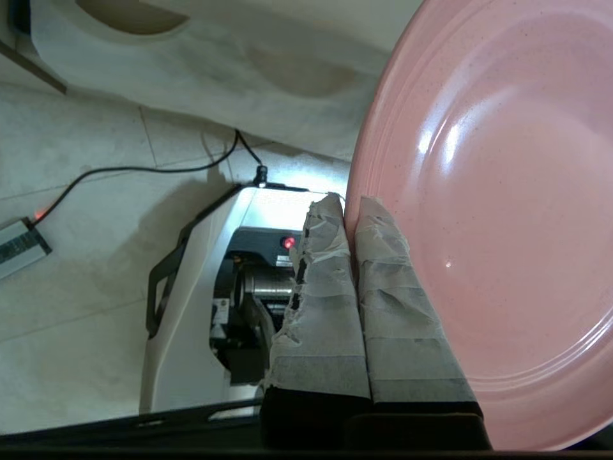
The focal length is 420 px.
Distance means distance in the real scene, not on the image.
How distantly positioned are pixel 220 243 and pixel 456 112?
0.782 m

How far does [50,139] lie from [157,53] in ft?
1.762

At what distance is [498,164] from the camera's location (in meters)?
0.165

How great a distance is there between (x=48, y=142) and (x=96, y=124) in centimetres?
11.4

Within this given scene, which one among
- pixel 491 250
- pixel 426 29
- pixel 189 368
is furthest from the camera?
pixel 189 368

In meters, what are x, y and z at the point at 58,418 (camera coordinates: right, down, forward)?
(-0.632, 0.481, 1.053)

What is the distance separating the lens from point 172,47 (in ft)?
1.965

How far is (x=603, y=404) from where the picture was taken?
0.175 metres

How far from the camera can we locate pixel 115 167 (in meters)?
1.021

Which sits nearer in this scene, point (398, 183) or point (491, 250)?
point (398, 183)

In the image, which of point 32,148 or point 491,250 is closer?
point 491,250

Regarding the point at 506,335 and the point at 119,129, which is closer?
the point at 506,335

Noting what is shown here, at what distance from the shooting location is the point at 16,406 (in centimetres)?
102.5

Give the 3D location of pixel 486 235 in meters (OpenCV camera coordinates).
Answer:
(0.075, 0.002, 0.172)

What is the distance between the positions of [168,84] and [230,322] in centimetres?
55.1

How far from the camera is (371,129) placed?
133 millimetres

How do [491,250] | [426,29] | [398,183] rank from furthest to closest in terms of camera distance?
1. [491,250]
2. [398,183]
3. [426,29]

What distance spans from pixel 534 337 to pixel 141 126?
3.376ft

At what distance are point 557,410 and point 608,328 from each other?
46mm

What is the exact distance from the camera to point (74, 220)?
1009mm

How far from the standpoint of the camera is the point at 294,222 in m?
0.943

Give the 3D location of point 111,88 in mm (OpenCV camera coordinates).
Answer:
(-316, -230, 679)

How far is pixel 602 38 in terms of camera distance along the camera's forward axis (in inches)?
6.15
